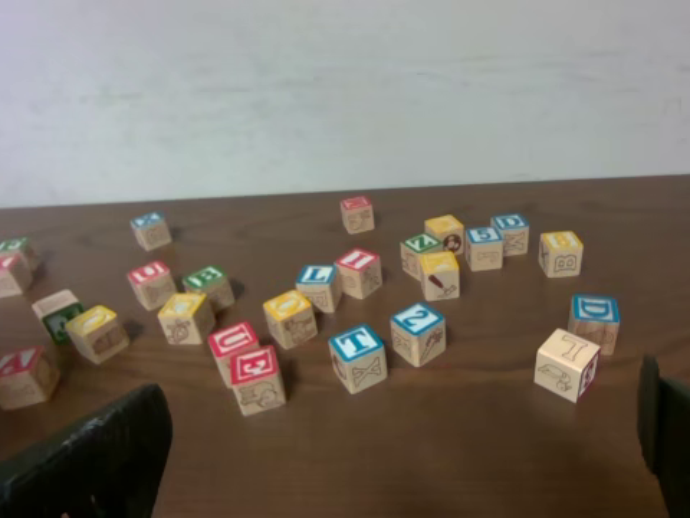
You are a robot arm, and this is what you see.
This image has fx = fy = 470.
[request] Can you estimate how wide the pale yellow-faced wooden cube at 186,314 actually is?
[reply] 4.1 centimeters
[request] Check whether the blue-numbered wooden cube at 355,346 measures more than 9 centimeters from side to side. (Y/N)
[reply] N
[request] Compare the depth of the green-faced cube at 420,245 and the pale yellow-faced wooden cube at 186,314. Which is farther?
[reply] the green-faced cube
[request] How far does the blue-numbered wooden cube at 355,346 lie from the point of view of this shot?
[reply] 31.8 centimeters
